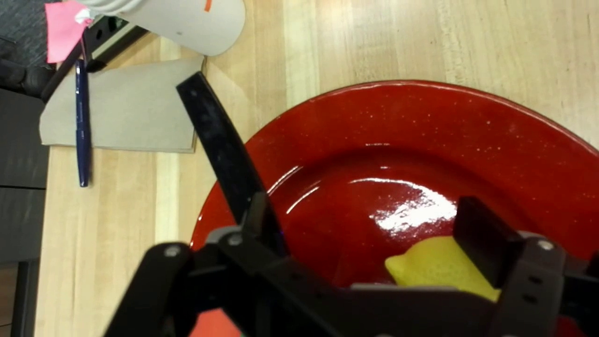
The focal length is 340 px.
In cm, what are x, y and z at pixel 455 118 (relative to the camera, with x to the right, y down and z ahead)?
(8.1, -2.6, 17.9)

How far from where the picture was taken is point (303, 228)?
8.78 inches

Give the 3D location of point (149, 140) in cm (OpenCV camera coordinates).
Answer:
(-13.5, -2.5, 30.9)

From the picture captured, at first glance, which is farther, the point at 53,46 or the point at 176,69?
the point at 53,46

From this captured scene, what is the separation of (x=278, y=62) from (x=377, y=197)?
12.5cm

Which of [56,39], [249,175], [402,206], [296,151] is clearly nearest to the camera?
[249,175]

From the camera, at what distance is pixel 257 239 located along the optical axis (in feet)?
0.40

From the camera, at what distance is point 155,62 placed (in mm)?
321

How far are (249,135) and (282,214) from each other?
0.227 ft

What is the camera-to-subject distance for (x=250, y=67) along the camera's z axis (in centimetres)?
26.7

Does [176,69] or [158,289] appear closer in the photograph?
[158,289]

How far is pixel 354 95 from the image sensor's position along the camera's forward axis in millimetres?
202

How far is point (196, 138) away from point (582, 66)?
0.833ft

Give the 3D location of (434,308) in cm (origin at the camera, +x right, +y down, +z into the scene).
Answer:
(3.4, 3.6, 8.7)

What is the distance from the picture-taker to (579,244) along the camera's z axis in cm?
15.3

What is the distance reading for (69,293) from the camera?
0.33 m

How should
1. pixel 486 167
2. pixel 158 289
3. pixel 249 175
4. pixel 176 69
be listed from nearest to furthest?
pixel 158 289 < pixel 249 175 < pixel 486 167 < pixel 176 69

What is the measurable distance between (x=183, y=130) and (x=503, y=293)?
261 millimetres

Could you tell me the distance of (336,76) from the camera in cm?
23.2

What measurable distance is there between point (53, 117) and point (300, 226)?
33.3 cm

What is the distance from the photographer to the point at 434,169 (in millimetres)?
191

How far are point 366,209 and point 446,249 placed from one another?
56 mm
